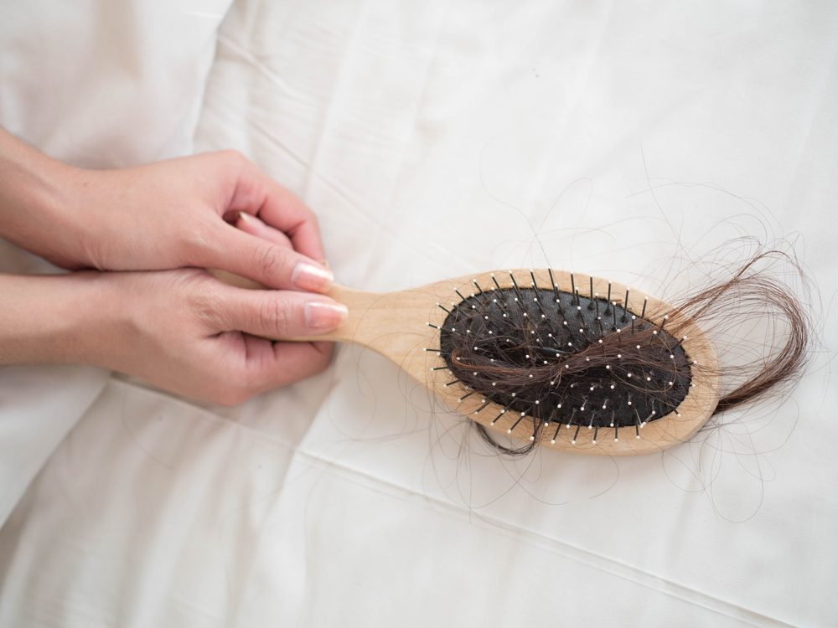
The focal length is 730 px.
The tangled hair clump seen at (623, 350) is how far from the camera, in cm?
The camera is 30.4 centimetres from the tangled hair clump seen at (623, 350).
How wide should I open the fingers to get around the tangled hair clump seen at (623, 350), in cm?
That'd be about 5.7 centimetres.
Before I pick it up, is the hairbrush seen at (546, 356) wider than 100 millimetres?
Nope.
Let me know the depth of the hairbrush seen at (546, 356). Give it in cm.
I'd estimate 31.3 centimetres.
